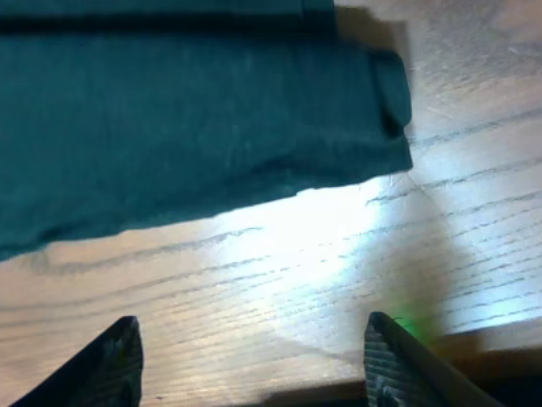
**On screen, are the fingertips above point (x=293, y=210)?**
no

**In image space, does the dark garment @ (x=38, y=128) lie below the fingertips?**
no

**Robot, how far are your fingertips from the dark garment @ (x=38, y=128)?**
13.3 centimeters

